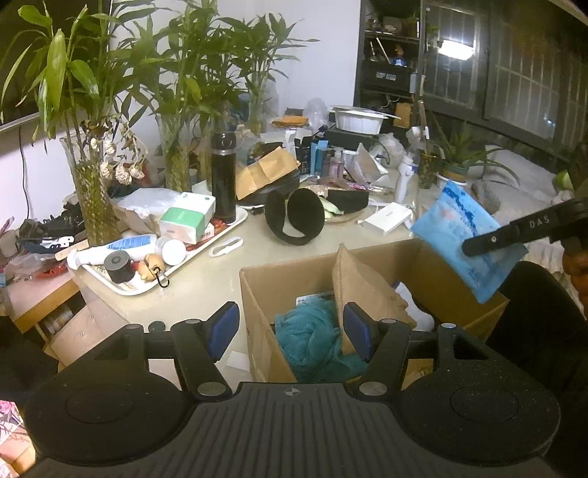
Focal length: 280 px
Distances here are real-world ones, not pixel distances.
distance from the spot at pixel (353,210) to the spot at pixel (378,225): 10.1 centimetres
farther from lens, the spot at pixel (185,170) or the spot at pixel (276,96): The spot at pixel (276,96)
the spot at pixel (353,210) depth (from camera): 80.0 centimetres
depth reading for the spot at pixel (149,245): 52.9 centimetres
the spot at pixel (156,266) z distance from camera: 47.1 centimetres
the spot at pixel (378,225) depth estimate: 73.2 centimetres
the spot at pixel (166,201) camera range: 62.0 centimetres
the spot at pixel (185,170) distance from the spot at pixel (156,266): 33.7 centimetres
